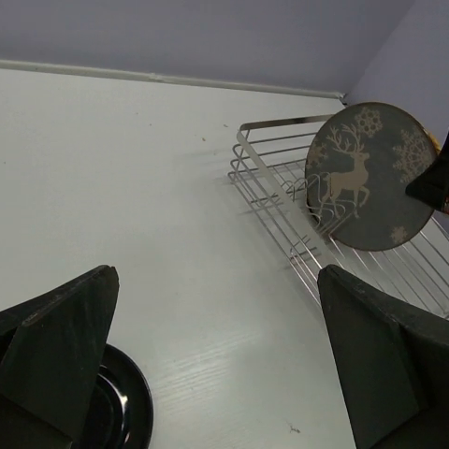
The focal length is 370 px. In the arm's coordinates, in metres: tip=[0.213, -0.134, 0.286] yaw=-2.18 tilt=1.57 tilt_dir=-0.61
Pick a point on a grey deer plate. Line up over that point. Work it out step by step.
Grey deer plate: pixel (372, 149)
Spot straight below the gripper: (126, 415)
Offset right in the image ≈ 0.269 m
Offset up in the image ≈ 0.336 m
Image right, in the arm's axes = (cos(yaw), sin(yaw)) = (cos(-2.18), sin(-2.18)) = (-0.572, -0.820)
Image up, in the arm's axes = (-sin(yaw), cos(yaw)) = (0.820, -0.572)
Move = offset right × image right + offset up × image up = 0.269 × (-0.572, -0.820) + 0.336 × (0.820, -0.572) = (0.122, -0.413) m
Target = tip + move = (0.213, -0.134) + (0.122, -0.413) = (0.335, -0.547) m
Distance to move = √(0.122² + (-0.413)²) = 0.431 m
Already lined up (within 0.02 m)? 0.431 ≥ 0.02, so no
